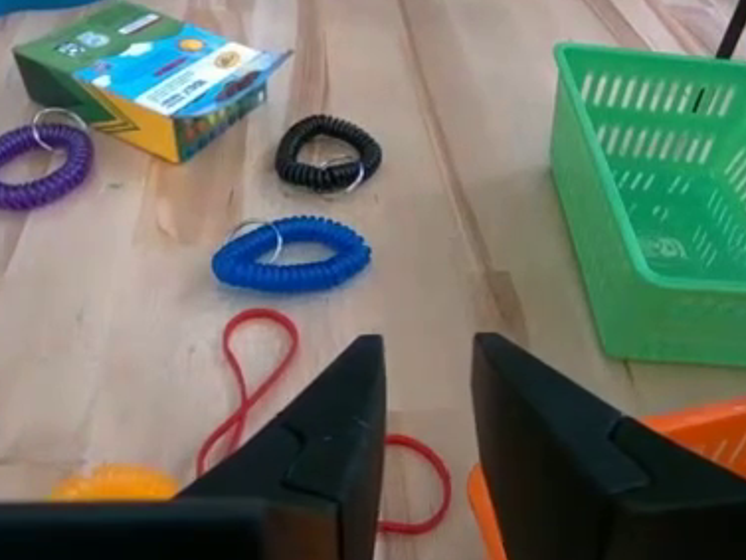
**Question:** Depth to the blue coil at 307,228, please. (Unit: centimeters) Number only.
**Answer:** 26.5

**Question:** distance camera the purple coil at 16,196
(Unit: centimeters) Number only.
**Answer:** 26.3

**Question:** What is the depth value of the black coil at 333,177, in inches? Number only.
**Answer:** 11.4

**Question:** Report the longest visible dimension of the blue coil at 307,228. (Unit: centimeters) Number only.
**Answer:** 5.9

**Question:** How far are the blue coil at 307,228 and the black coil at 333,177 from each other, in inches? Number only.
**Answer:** 1.4

